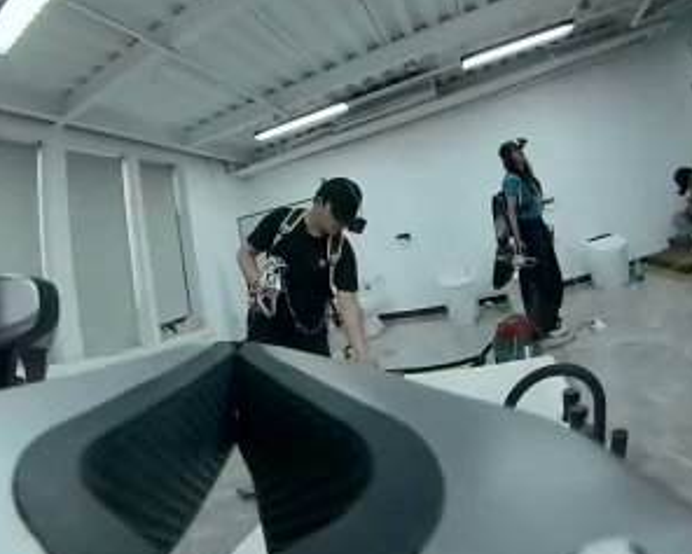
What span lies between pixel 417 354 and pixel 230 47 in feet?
11.425

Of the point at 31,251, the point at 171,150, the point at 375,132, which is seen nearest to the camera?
the point at 31,251

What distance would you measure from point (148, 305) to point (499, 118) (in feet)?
16.461

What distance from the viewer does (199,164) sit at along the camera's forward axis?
15.431 ft

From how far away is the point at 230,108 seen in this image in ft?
12.251

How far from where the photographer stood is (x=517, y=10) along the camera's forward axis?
277.2 cm

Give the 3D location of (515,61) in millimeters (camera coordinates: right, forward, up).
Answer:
(2374, 4051, 2594)

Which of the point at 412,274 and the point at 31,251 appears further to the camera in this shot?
the point at 412,274

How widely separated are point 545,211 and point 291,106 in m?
3.498

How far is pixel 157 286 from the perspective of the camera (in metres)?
3.989

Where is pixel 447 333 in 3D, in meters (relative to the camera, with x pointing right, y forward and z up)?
(1.149, 4.243, -0.649)

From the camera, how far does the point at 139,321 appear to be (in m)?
3.682

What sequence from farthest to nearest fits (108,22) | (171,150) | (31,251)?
(171,150)
(31,251)
(108,22)

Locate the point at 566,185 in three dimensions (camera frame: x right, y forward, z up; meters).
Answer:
(2.889, 4.371, 0.997)

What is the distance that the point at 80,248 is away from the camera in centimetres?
296.4

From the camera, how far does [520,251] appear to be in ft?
10.379

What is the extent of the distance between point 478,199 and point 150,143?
437.9cm

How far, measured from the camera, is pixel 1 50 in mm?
1116

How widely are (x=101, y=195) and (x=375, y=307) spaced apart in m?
3.656

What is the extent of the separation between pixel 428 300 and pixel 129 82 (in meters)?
4.581

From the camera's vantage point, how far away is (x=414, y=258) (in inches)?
201.17

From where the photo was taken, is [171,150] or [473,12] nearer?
[473,12]

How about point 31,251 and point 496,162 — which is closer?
point 31,251
